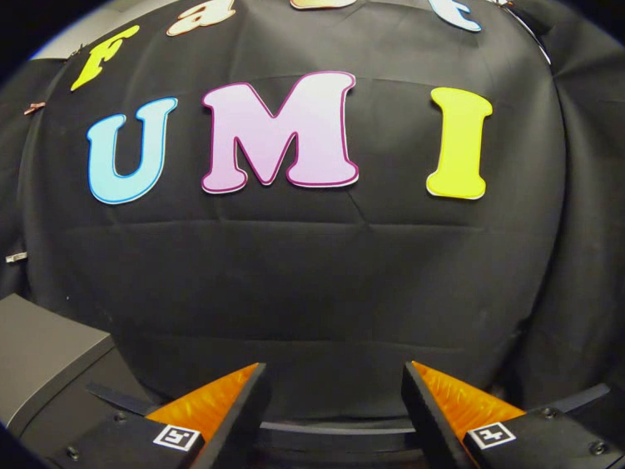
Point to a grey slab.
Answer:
(24, 355)

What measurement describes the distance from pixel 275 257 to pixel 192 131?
0.38 meters

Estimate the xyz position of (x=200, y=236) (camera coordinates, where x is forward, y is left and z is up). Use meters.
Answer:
(0.562, 0.251, -0.002)

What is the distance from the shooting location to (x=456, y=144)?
45.8cm

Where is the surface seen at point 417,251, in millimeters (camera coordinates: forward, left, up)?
(518, -213, -38)

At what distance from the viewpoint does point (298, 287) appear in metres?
0.56

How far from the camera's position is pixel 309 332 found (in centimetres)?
58.2

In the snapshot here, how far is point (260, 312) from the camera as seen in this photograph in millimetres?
585

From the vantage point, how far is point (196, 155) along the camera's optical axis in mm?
522

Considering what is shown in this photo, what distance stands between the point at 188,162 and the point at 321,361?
62.5cm

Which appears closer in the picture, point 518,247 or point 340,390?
point 518,247

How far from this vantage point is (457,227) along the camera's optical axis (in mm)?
496

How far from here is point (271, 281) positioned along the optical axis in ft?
1.86

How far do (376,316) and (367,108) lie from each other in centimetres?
50.6

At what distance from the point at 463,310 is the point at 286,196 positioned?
494 millimetres

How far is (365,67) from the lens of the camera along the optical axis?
17.42 inches

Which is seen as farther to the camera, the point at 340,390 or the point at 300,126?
the point at 340,390
